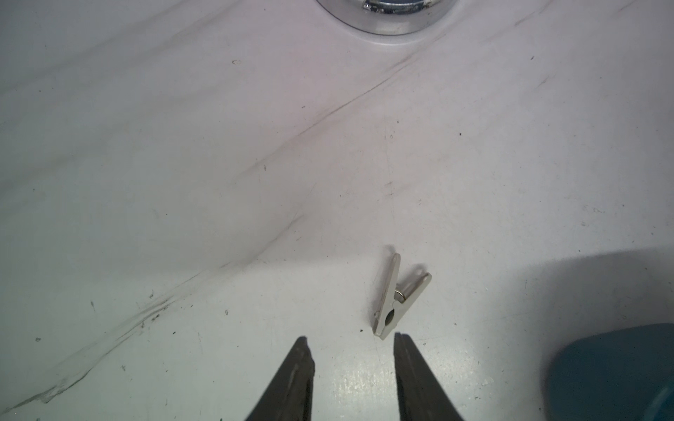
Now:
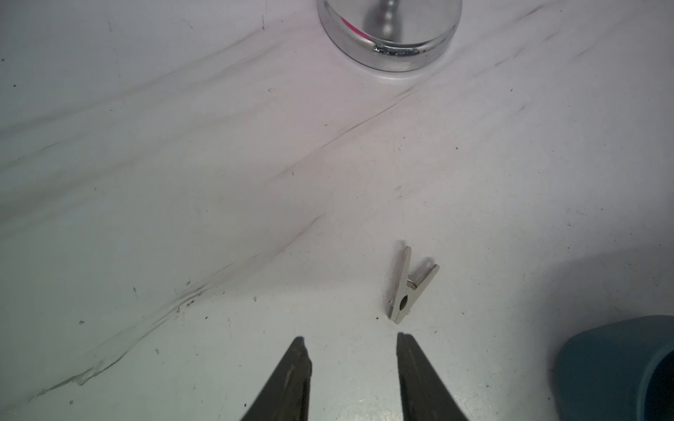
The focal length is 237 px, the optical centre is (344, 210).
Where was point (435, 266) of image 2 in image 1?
[427, 275]
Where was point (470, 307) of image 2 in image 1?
[464, 317]
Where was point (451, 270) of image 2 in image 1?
[445, 277]
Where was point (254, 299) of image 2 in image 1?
[225, 312]
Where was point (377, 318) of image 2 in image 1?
[361, 330]
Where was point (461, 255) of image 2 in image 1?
[458, 260]
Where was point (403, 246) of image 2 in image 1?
[392, 253]
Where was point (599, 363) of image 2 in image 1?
[600, 385]
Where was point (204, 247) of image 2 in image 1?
[166, 257]
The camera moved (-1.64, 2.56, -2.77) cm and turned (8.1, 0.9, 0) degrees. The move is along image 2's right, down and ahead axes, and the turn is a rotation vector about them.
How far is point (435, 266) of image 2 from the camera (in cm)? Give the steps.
Match in image 1: (427, 275)
Lens distortion: small
With the camera's turn undone = (427, 275) rotated by (-8.1, -0.9, 0) degrees = (427, 312)
Shift in y = 312 − 266 = 46 px
Pixels from centre = 312 − 210 = 102 px
Depth = (focal length × move down − pixels from centre × move ahead) / shift = (237 × 2.56 − 102 × (-2.77)) / 46 = (606.72 − (-282.54)) / 46 = 889.26 / 46 = 19.3 cm
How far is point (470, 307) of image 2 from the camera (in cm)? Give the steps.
Match in image 1: (464, 317)
Lens distortion: small, but non-square pixels can throw off triangulation
Estimated depth ≈ 19.7 cm
